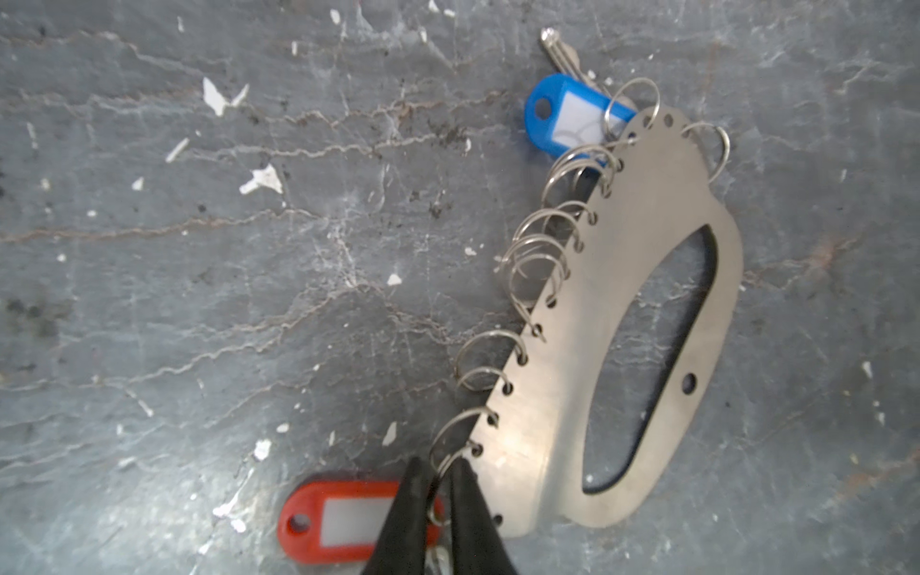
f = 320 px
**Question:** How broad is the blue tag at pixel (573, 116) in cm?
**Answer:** about 3.0 centimetres

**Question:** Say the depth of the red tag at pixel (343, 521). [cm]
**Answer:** about 9.8 centimetres

